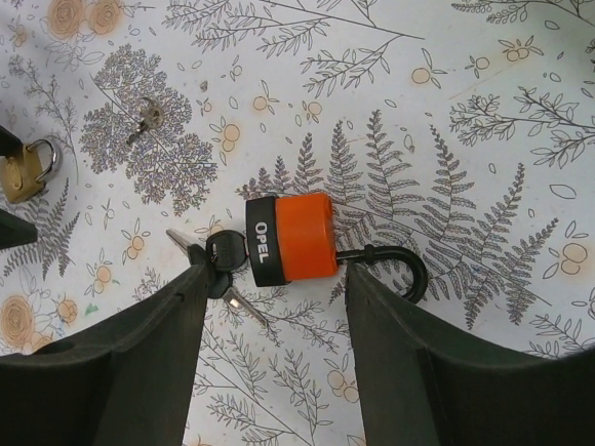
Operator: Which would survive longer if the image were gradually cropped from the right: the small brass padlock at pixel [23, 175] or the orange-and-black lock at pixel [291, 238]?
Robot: the small brass padlock
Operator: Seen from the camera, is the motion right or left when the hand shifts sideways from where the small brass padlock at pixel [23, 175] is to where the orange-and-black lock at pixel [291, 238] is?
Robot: right
